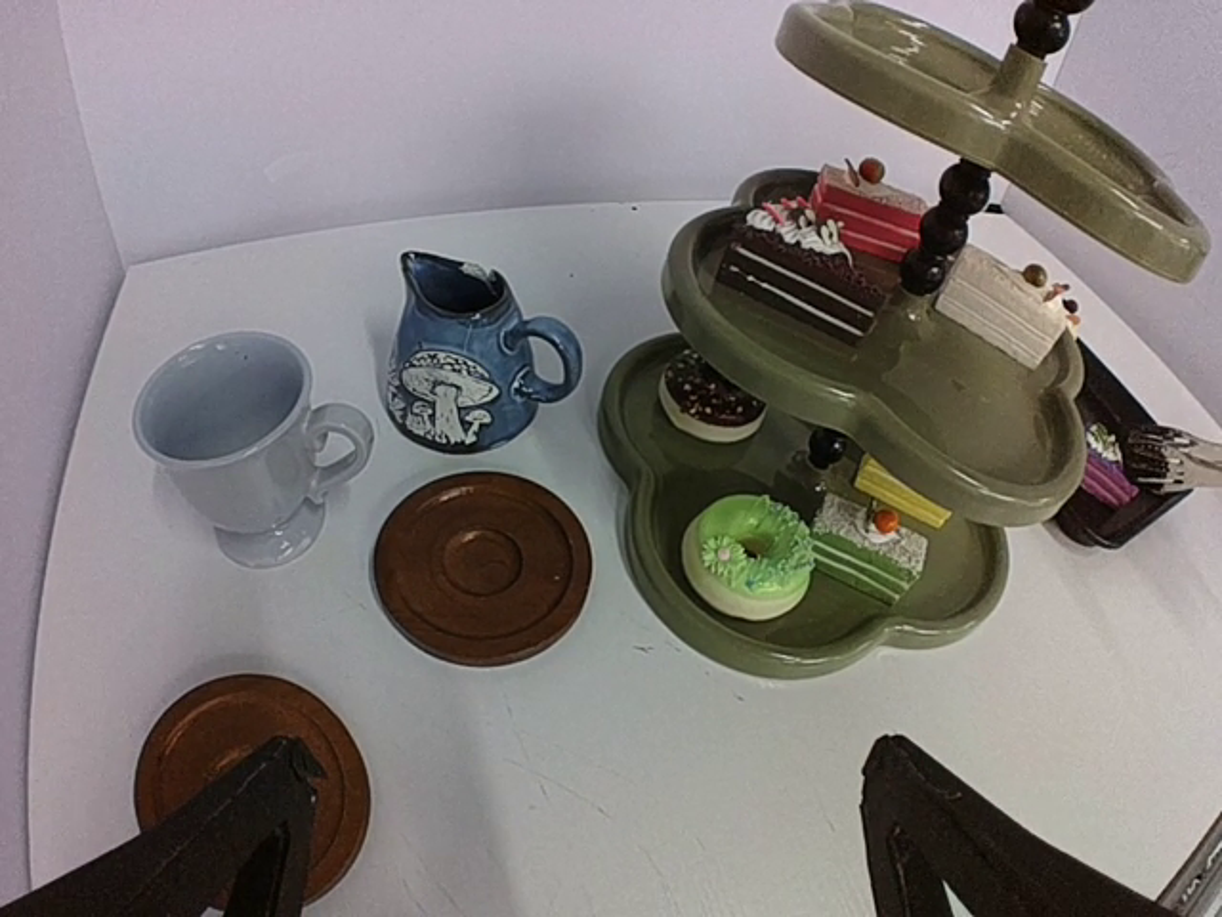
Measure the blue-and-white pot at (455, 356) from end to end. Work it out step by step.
Actual span ~ 10.3 cm
Edges: (478, 451), (495, 270)
Span in the image = sqrt((495 - 478)**2 + (451 - 270)**2) = 182 px
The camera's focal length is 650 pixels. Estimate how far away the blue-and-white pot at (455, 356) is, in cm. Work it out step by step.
Depth = focal length * actual span / span in the image = 650 * 10.3 / 182 = 36.8 cm
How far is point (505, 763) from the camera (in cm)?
25.9
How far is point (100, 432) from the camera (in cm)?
34.7
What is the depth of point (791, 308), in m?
0.265
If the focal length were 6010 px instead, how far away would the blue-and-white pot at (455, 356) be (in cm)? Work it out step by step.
Depth = focal length * actual span / span in the image = 6010 * 10.3 / 182 = 340.1 cm
